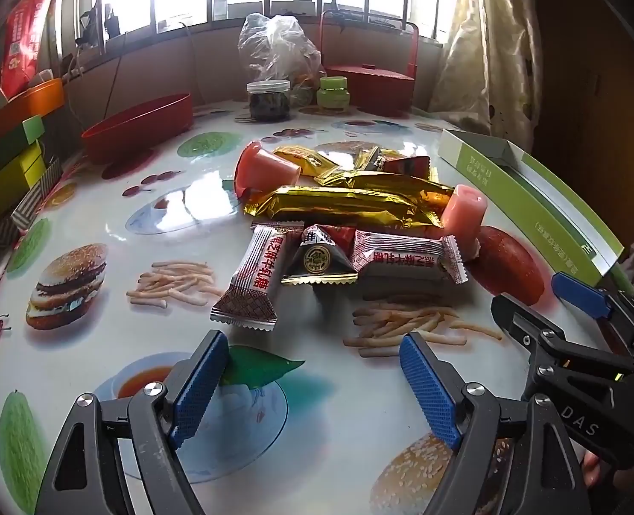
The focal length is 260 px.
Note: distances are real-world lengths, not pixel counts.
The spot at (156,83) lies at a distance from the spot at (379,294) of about 66.4 centimetres.
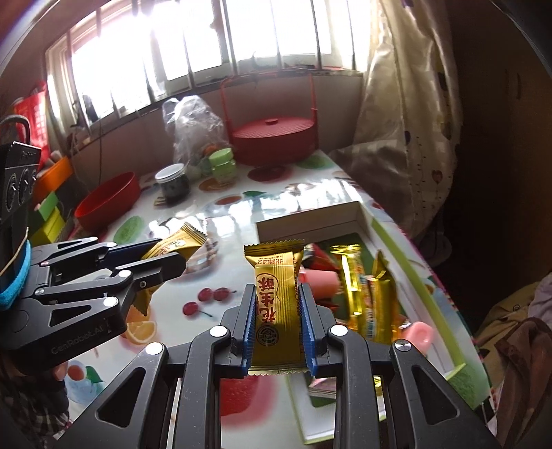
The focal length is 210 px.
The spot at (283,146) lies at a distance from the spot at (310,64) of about 39.7 centimetres.
